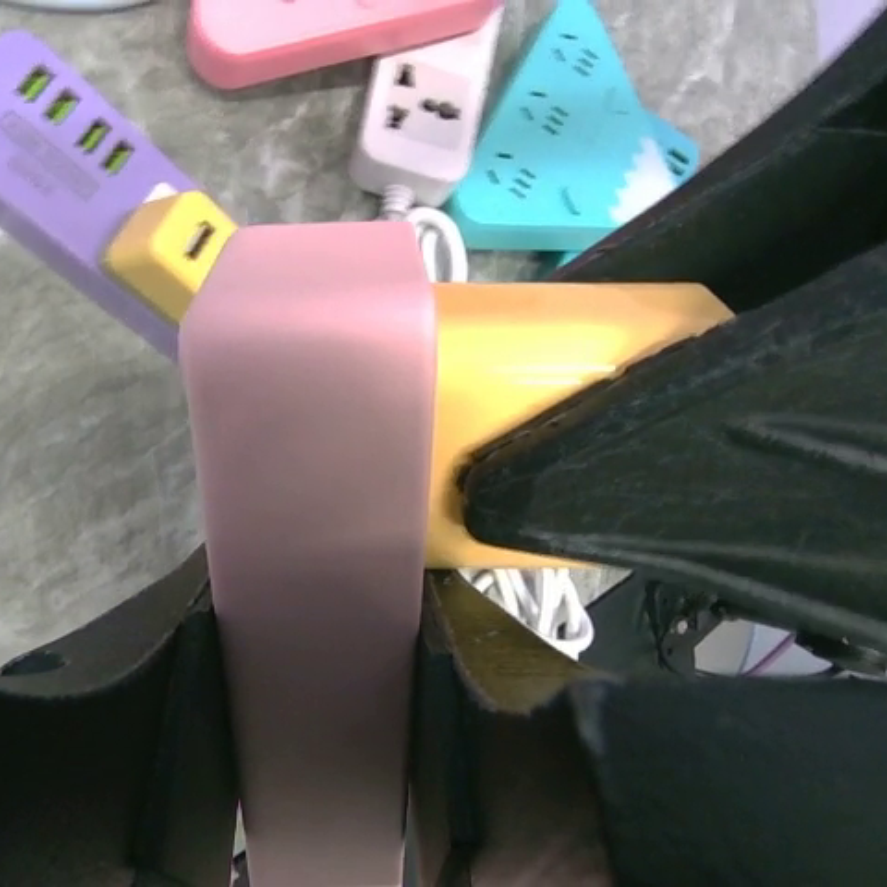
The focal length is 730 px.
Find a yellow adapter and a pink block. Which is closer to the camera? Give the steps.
Yellow adapter: at (165, 250), depth ~ 20.5 cm
Pink block: at (309, 333), depth ~ 7.4 cm
Comparison: 7.4 < 20.5
Closer: pink block
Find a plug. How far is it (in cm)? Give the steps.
Position in the image: (427, 91)
Edge pixels: (370, 85), (482, 112)
Size in pixels = sqrt((482 - 370)**2 + (112 - 85)**2) = 115 px
True size ~ 5.0 cm
Distance = focal length * true size / size in pixels = 730 * 5.0 / 115 = 31.7 cm
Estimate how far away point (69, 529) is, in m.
0.27
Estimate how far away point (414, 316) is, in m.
0.07
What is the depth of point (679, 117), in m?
0.50
